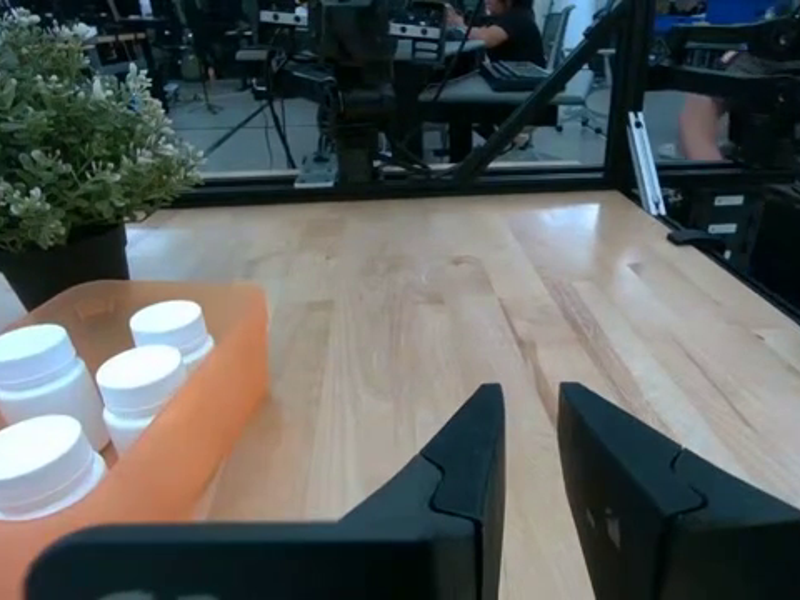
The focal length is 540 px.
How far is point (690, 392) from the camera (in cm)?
36.0
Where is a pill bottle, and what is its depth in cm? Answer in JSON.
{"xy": [144, 374], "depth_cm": 25.1}
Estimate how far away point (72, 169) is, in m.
0.34
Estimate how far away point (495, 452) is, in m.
0.08
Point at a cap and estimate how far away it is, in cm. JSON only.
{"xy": [29, 352], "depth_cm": 26.3}
